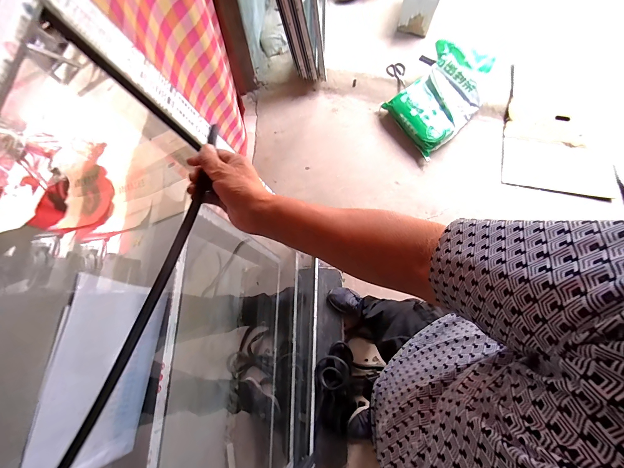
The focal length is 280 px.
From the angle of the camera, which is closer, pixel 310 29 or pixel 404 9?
pixel 310 29

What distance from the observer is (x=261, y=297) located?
4.577 feet

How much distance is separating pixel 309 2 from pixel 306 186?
81.8 cm

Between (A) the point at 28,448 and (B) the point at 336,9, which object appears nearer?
(A) the point at 28,448

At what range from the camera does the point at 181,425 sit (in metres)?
1.026

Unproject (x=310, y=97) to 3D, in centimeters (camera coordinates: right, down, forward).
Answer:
(-0.8, -82.1, 167.4)

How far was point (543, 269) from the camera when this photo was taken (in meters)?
0.185

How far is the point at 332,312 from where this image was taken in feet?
4.465

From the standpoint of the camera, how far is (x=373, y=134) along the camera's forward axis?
162.2 cm

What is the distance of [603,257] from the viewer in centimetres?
15.9

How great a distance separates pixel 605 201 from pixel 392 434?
204.5 centimetres

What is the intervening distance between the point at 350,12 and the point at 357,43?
229 mm

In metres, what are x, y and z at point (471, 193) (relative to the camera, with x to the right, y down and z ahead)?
(0.905, -0.230, 1.579)

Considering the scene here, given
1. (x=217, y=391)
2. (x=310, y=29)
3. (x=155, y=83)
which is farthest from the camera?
(x=310, y=29)

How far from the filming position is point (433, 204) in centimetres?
155.4

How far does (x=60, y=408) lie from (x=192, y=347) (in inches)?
42.72

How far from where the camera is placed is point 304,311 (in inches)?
51.80

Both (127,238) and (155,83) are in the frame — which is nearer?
(155,83)

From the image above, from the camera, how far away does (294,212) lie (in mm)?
353

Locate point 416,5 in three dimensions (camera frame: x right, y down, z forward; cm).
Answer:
(58.4, -127.6, 155.3)

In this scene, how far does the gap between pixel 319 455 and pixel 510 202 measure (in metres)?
1.631

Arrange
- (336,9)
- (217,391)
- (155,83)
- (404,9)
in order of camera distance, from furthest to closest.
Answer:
(336,9) > (404,9) > (217,391) > (155,83)

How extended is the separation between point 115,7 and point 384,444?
0.946 m
